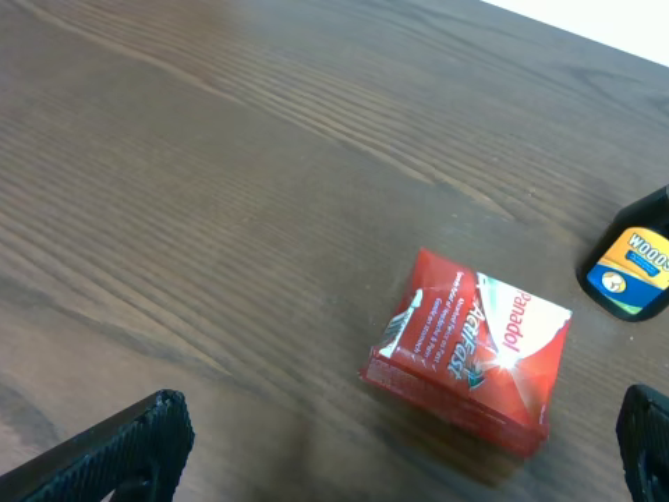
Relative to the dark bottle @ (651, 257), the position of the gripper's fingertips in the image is lower.
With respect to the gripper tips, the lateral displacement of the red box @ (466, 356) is 0.033 m to the right.
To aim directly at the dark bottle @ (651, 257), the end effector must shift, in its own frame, down.
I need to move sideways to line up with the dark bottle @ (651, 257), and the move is 0.135 m to the right.
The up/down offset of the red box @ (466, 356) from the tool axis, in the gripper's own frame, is 0.059 m down.
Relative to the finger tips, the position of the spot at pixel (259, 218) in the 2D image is higher.
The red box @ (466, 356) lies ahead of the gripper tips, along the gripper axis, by 0.091 m.
